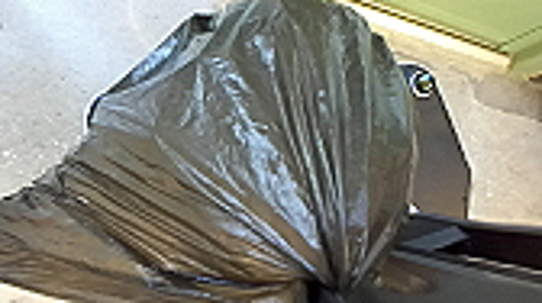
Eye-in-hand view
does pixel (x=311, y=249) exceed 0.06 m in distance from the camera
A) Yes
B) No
A) Yes
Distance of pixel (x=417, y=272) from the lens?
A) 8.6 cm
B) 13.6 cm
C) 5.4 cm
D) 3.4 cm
B) 13.6 cm
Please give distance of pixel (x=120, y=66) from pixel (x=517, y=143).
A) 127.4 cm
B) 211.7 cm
A) 127.4 cm
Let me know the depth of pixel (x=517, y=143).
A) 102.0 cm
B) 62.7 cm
A) 102.0 cm
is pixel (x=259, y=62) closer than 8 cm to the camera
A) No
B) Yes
A) No
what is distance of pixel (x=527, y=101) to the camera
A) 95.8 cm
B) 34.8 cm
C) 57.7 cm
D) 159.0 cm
A) 95.8 cm
